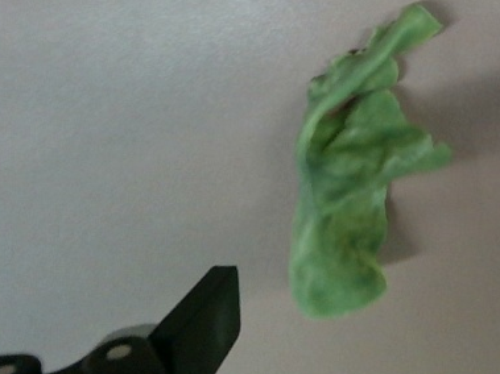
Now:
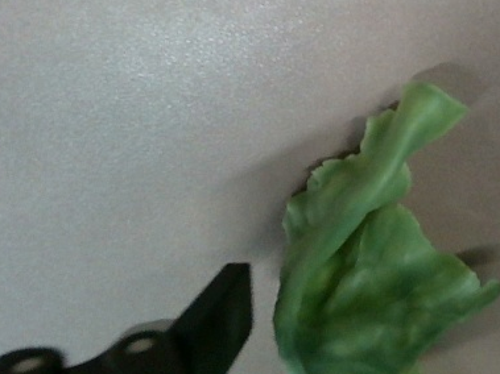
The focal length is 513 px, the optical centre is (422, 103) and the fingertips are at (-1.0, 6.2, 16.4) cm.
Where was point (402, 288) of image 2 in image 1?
[380, 140]
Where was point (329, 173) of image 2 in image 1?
[341, 60]
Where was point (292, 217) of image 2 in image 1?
[311, 89]
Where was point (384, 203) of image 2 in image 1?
[376, 86]
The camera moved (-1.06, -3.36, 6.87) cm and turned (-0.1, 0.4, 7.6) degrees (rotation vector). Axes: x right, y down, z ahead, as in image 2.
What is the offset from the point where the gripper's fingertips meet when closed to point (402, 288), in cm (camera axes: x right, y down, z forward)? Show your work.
Match in image 1: (380, 140)
Lens distortion: small
Without the rotation = (380, 140) rotated by (0.1, -0.4, -7.6) degrees = (382, 145)
Shift in y = 145 - 288 = -143 px
Pixels from centre = 145 - 103 = 42 px
Depth = (focal length × move down - pixels from centre × move ahead) / shift = (513 × (-3.36) - 42 × 6.87) / (-143) = (-1723.68 - 288.54) / (-143) = -2012.22 / (-143) = 14.1 cm
Right of the camera = (x - centre x) × depth / focal length = (402 - 422) × 14.1 / 513 = -0.5 cm
Down from the camera = (y - centre y) × depth / focal length = (288 - 103) × 14.1 / 513 = 5.1 cm
From the fingertips = (right, down, depth) - fingertips = (-0.5, 5.1, 14.1) - (-1.0, 6.2, 16.4) = (0.5, -1.1, -2.3) cm
Would closing now pinch that exact spot? maybe
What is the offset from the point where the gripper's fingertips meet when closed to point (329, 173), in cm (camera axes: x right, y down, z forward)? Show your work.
Match in image 1: (341, 60)
Lens distortion: small
Without the rotation = (341, 60) rotated by (0.1, -0.4, -7.6) degrees = (332, 70)
Shift in y = 70 - 173 = -103 px
Pixels from centre = 70 - 103 = -33 px
Depth = (focal length × move down - pixels from centre × move ahead) / shift = (513 × (-3.36) - (-33) × 6.87) / (-103) = (-1723.68 - (-226.71)) / (-103) = -1496.97 / (-103) = 14.5 cm
Right of the camera = (x - centre x) × depth / focal length = (329 - 422) × 14.5 / 513 = -2.6 cm
Down from the camera = (y - centre y) × depth / focal length = (173 - 103) × 14.5 / 513 = 2.0 cm
From the fingertips = (right, down, depth) - fingertips = (-2.6, 2.0, 14.5) - (-1.0, 6.2, 16.4) = (-1.6, -4.2, -1.9) cm
Would closing now pinch that exact spot? no
